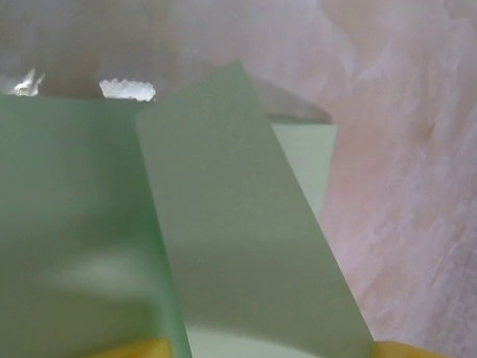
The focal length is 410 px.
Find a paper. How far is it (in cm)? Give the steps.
Position in the image: (262, 288)
Edges: (178, 291), (330, 252)
Size in the image = √((330 − 178)² + (291 − 252)²) = 157 px
Actual size ≈ 3.1 cm
Depth = focal length × actual size ÷ size in the image = 410 × 3.1 ÷ 157 = 8.1 cm
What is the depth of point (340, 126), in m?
0.127
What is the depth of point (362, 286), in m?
0.177
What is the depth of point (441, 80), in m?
0.175
